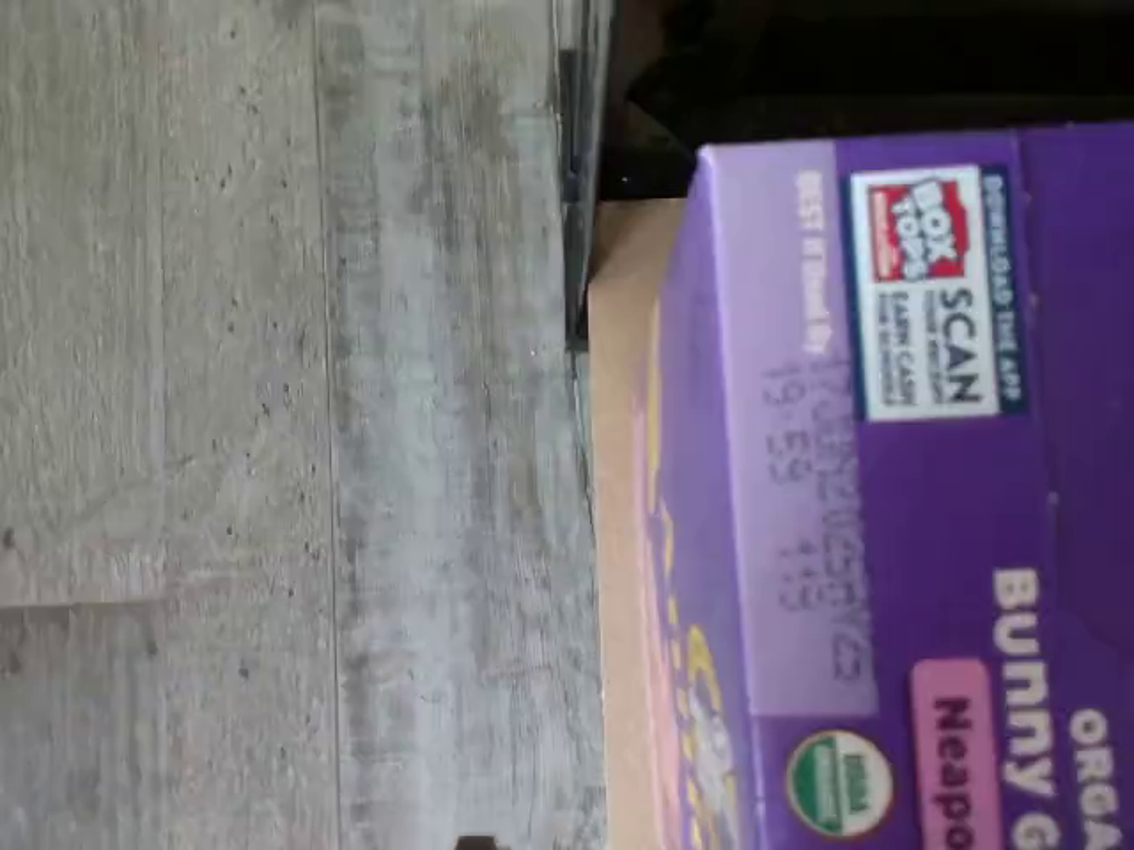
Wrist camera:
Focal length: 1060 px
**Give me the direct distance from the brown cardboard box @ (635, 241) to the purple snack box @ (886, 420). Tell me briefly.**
Going straight from the brown cardboard box @ (635, 241) to the purple snack box @ (886, 420) covers 21.5 cm.

